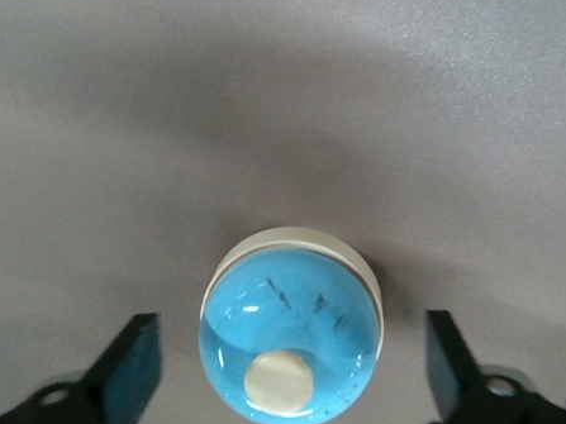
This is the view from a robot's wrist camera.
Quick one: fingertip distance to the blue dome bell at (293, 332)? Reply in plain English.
2.7 cm in a straight line.
